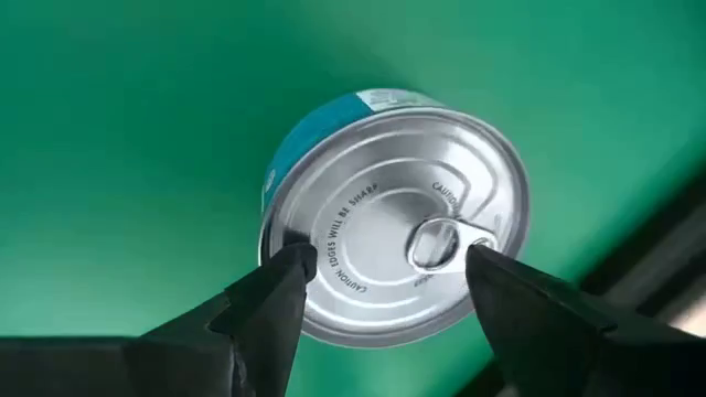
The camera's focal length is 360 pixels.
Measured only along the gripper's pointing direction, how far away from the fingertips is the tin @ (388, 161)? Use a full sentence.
The forward offset of the tin @ (388, 161) from the gripper's fingertips along the gripper's axis is 7 millimetres.
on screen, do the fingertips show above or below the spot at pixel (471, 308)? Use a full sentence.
In the image, the fingertips are above the spot at pixel (471, 308).
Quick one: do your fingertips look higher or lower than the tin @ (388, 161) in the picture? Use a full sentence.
In the picture, the fingertips appear lower than the tin @ (388, 161).
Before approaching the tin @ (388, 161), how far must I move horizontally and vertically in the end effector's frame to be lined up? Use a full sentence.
To line the gripper up with the tin @ (388, 161) in its own frame, it should move 1 millimetre left and 29 millimetres up.
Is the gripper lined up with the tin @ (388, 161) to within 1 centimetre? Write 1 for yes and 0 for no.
0
